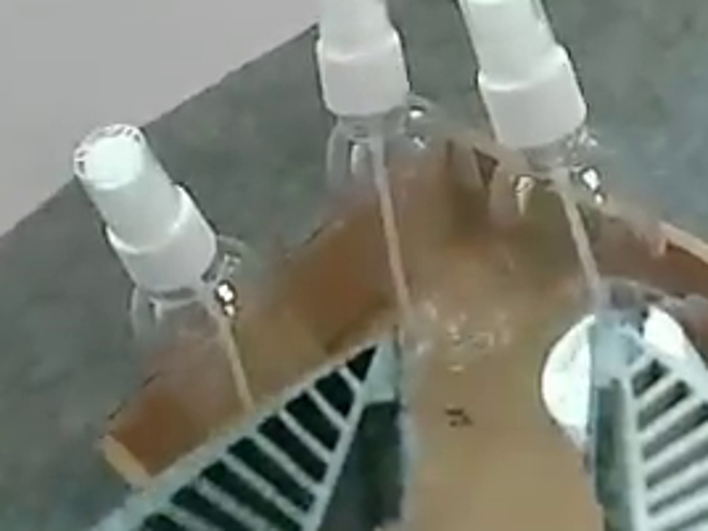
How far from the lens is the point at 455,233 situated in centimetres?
41.1

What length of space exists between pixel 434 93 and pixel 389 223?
0.145 metres

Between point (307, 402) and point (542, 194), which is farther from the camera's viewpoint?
point (542, 194)

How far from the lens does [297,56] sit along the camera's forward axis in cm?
50.7

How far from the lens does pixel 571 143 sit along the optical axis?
0.278 m

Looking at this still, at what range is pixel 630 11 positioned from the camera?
1.506ft

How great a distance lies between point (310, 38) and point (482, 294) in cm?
17.2

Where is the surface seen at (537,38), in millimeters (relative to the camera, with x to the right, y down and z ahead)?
(41, -51, 261)

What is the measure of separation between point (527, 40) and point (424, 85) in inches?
8.36

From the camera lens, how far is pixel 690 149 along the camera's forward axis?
40.3cm

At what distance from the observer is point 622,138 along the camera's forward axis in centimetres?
41.7

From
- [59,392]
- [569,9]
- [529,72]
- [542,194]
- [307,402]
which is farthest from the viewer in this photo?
[569,9]

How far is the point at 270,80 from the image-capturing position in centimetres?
50.3

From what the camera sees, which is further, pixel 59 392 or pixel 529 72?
pixel 59 392

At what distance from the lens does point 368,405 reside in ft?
0.408

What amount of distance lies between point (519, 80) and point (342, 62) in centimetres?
5.1

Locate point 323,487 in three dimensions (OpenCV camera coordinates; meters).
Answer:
(-0.003, 0.020, 0.112)

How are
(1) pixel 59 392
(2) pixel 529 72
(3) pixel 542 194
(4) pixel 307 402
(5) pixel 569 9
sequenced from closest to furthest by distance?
(4) pixel 307 402 → (2) pixel 529 72 → (3) pixel 542 194 → (1) pixel 59 392 → (5) pixel 569 9

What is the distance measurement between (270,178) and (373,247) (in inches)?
3.33

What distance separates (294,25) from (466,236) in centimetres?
16.9

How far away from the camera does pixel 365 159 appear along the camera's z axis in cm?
31.9

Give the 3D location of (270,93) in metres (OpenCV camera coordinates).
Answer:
(-0.035, -0.072, 0.498)

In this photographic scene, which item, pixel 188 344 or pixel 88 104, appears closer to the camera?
pixel 188 344
